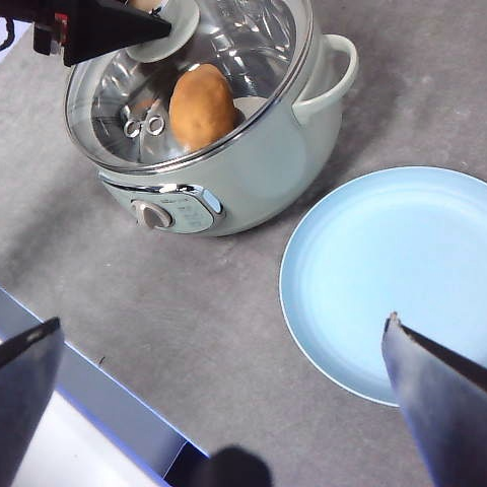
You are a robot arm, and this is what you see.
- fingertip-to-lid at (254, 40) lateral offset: right by 2.9 centimeters
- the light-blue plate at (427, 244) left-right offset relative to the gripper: right by 17.1 centimeters
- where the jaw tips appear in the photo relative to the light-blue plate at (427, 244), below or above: below
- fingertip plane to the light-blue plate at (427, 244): 24.4 centimeters
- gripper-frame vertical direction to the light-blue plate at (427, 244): down
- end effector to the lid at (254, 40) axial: 37.5 centimeters
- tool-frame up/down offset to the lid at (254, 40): up by 9.4 centimeters
